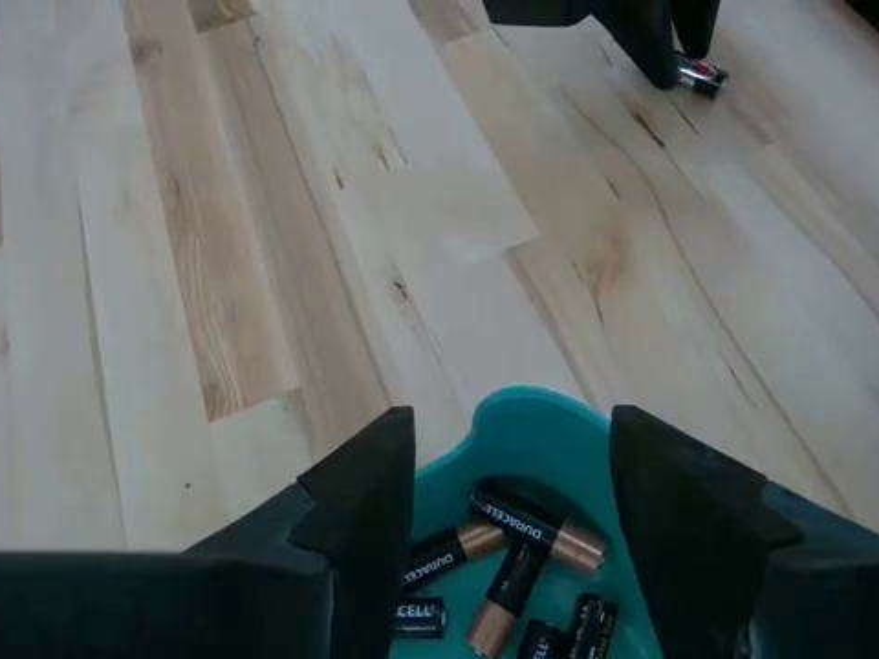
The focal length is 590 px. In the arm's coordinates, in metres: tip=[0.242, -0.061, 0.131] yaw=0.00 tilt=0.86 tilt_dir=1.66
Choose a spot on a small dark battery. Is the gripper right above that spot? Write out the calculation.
Small dark battery: at (420, 614)
Spot straight below the gripper: (514, 540)
Error right in the picture ~ -0.035 m
Error up in the picture ~ -0.023 m
Picture right, in the arm's axes = (cos(yaw), sin(yaw)) = (cos(0.00), sin(0.00)) = (1.000, 0.000)
Picture up, in the arm's axes = (-sin(yaw), cos(yaw)) = (0.000, 1.000)
Move = error right * picture right + error up * picture up = -0.035 * (1.000, 0.000) + (-0.023) * (0.000, 1.000) = (-0.035, -0.023) m
Target = tip + move = (0.242, -0.061) + (-0.035, -0.023) = (0.207, -0.084) m
Distance to move = sqrt((-0.035)**2 + (-0.023)**2) = 0.042 m
Lined up (within 0.02 m)? 0.042 >= 0.02, so no
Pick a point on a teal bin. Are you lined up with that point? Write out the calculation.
Teal bin: at (539, 438)
Spot straight below the gripper: (514, 540)
Error right in the picture ~ 0.009 m
Error up in the picture ~ 0.025 m
Picture right, in the arm's axes = (cos(yaw), sin(yaw)) = (cos(0.00), sin(0.00)) = (1.000, 0.000)
Picture up, in the arm's axes = (-sin(yaw), cos(yaw)) = (0.000, 1.000)
Move = error right * picture right + error up * picture up = 0.009 * (1.000, 0.000) + 0.025 * (0.000, 1.000) = (0.009, 0.025) m
Target = tip + move = (0.242, -0.061) + (0.009, 0.025) = (0.251, -0.036) m
Distance to move = sqrt(0.009**2 + 0.025**2) = 0.027 m
Lined up (within 0.02 m)? 0.027 >= 0.02, so no
